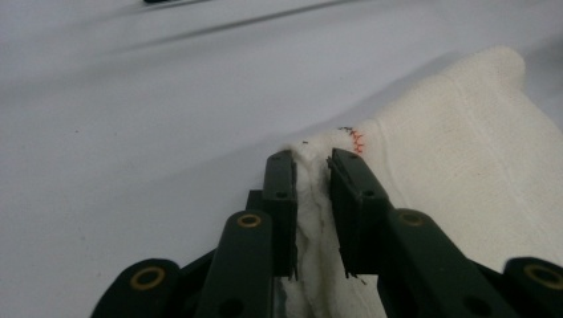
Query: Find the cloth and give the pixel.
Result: (464, 164)
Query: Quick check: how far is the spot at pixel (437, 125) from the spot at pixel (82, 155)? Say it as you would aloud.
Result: Fourteen centimetres
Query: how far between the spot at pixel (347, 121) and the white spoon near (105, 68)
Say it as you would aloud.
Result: Not in frame
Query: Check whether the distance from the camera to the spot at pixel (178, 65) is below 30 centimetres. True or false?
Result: True
